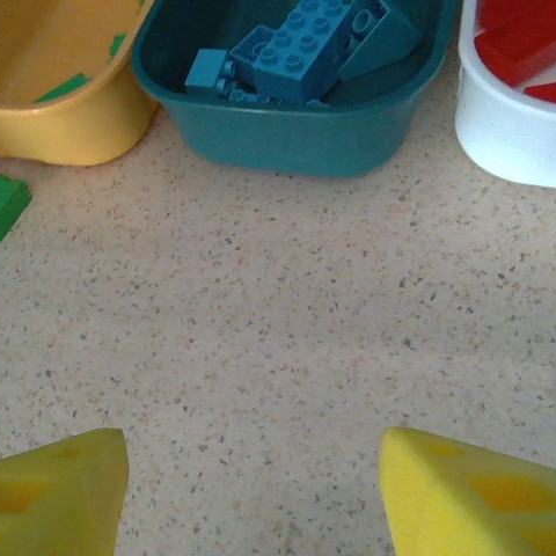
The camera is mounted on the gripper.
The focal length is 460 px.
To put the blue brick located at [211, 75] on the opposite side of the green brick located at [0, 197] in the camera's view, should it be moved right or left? left
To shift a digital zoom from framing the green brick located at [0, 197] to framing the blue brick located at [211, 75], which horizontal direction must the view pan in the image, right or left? right
